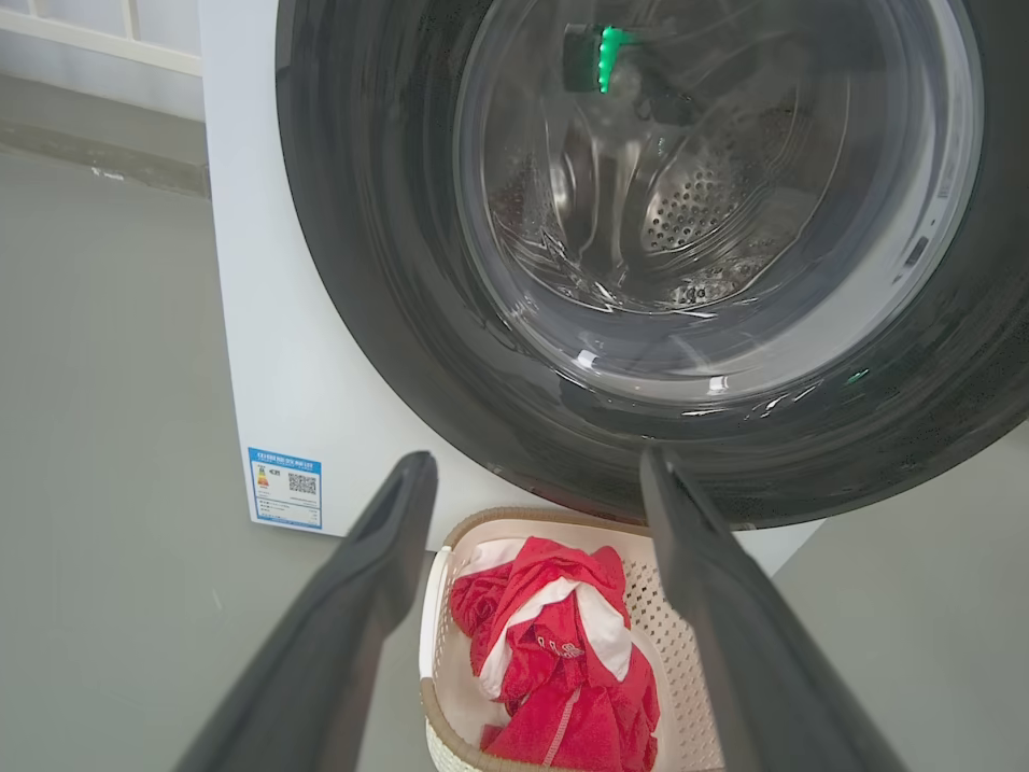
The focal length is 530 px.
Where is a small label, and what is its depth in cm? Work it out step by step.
Position in the image: (285, 477)
Edges: (253, 488), (320, 488)
Apparent size = 320 − 253 = 67 px
Actual size ≈ 7.0 cm
Depth = focal length × actual size / apparent size = 530 × 7.0 / 67 = 55.4 cm
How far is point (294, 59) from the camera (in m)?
0.283
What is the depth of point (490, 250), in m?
0.377
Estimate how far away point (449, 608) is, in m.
0.475
